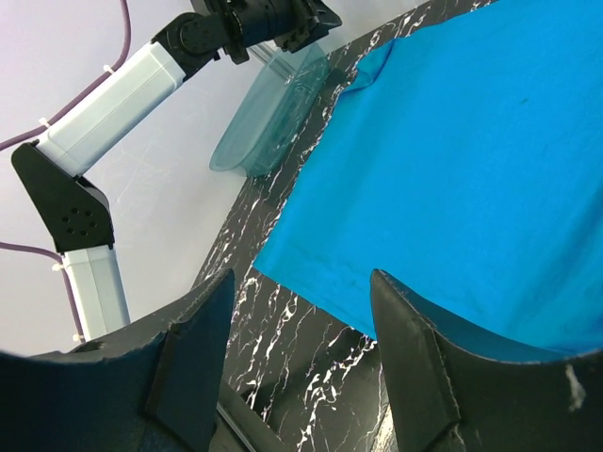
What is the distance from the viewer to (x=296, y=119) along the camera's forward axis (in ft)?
2.649

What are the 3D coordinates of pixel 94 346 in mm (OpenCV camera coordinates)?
(-43, 24, 75)

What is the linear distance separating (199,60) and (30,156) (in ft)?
0.691

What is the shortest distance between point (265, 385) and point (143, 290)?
0.473 meters

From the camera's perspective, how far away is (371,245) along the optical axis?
1.466 feet

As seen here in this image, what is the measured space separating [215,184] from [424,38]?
21.82 inches

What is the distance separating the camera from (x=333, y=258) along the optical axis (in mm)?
491

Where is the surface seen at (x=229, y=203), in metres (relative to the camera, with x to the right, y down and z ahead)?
(-0.187, -0.065, 0.910)

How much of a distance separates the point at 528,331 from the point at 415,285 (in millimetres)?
115

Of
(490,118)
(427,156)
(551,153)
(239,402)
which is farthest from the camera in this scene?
(239,402)

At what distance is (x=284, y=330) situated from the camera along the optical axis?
1.650 ft

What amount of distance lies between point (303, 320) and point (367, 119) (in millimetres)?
329

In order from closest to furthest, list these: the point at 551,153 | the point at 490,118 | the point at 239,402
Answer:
1. the point at 551,153
2. the point at 490,118
3. the point at 239,402

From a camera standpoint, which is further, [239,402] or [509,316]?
[239,402]

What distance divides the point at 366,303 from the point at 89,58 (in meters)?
0.736

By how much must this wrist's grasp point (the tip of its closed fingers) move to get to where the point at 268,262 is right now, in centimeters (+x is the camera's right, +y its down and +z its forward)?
(-5.8, 3.4, 45.9)

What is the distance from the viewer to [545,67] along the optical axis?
374 millimetres

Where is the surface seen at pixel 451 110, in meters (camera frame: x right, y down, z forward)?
(0.180, -0.147, 0.450)

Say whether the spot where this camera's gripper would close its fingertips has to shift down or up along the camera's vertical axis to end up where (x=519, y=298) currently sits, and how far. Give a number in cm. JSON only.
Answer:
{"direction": "down", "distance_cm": 3.5}

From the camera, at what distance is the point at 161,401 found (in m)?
0.075

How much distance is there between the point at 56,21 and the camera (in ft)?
2.295

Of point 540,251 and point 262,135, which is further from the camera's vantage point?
point 262,135

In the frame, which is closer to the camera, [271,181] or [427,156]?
[427,156]

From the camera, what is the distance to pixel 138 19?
77.5 cm

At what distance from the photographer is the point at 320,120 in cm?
72.2

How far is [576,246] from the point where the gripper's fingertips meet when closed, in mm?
243

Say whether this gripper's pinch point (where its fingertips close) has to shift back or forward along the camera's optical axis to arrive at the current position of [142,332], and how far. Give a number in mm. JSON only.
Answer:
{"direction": "back", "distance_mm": 65}
